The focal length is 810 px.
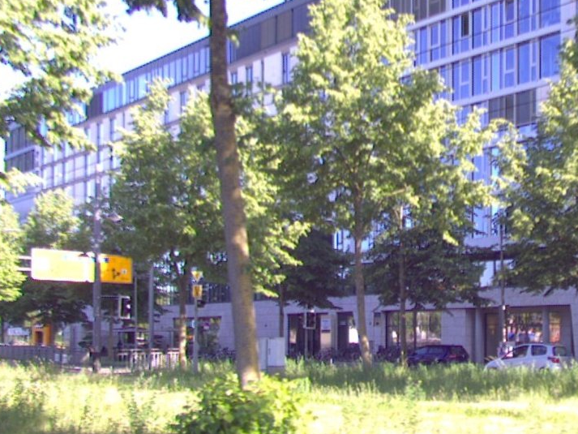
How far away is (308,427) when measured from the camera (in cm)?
798

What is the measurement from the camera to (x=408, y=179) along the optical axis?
22006 millimetres

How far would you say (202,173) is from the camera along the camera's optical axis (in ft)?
99.8

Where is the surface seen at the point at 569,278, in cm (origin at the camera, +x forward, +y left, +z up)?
(3127, -1123, -229)

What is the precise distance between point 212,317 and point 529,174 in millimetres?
47590

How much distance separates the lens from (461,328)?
52416 millimetres

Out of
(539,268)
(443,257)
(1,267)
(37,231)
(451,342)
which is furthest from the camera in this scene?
(37,231)

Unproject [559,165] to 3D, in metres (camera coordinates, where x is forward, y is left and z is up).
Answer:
(31.58, -10.79, 2.08)

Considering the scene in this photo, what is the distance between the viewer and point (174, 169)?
2939 centimetres

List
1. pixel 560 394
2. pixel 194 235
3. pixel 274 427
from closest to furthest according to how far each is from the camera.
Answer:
pixel 274 427, pixel 560 394, pixel 194 235

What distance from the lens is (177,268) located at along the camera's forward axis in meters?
31.6

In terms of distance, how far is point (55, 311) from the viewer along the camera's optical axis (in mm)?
71711

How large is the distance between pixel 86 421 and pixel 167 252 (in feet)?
64.2

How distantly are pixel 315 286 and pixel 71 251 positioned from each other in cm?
2229

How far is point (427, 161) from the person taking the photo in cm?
2206

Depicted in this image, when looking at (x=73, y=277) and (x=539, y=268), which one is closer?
(x=539, y=268)

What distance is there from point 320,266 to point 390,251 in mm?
6823

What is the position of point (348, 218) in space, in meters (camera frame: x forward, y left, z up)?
(25.24, -1.85, -0.04)

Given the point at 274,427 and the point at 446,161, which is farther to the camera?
the point at 446,161

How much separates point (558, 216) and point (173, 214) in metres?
14.5

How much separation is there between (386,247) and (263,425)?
112ft

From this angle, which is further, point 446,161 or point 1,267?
point 1,267

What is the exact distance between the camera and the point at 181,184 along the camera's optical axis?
104ft
